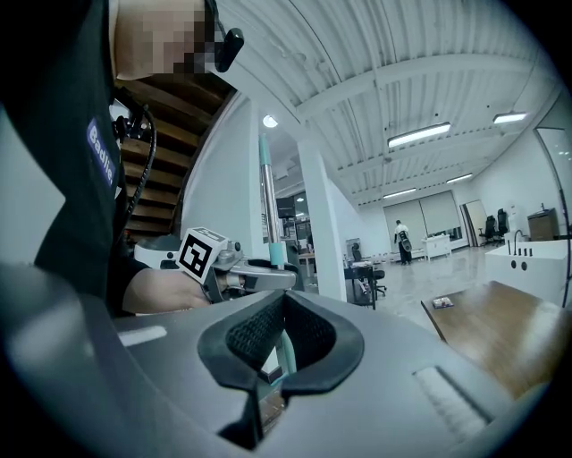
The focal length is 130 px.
lens-to-point (207, 166) distance ... 4.4 feet
farther of point (384, 135) and point (226, 270) ... point (384, 135)
camera proximity point (285, 169) vs point (254, 215) ... point (254, 215)
point (340, 288) depth estimate ... 4.0 feet
true distance point (384, 135) to point (251, 244) ... 8.8 feet
point (251, 244) z-depth ... 2.5 feet
